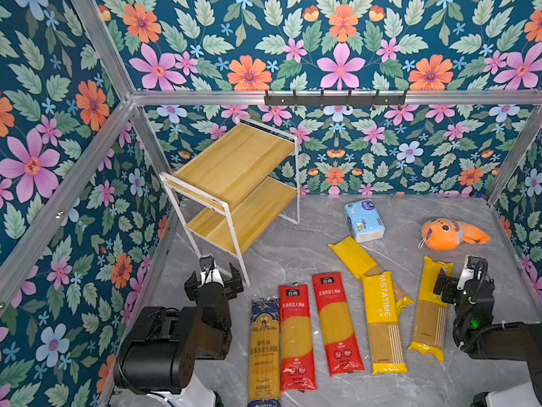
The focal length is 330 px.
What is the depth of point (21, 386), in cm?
64.2
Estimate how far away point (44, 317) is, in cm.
69.7
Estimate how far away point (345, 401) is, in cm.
80.8
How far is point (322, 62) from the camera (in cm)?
88.4
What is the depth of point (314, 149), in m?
1.113
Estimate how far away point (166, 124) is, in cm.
103.6
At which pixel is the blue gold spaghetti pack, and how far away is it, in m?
(266, 364), 0.835 m
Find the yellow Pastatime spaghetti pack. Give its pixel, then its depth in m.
(380, 289), 0.946 m
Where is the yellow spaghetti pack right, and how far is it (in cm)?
(429, 329), 88.9 cm
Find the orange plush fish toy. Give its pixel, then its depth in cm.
(440, 233), 101.5 cm
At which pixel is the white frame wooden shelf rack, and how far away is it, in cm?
(244, 180), 81.5 cm
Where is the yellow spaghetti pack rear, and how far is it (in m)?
(362, 264), 1.027 m
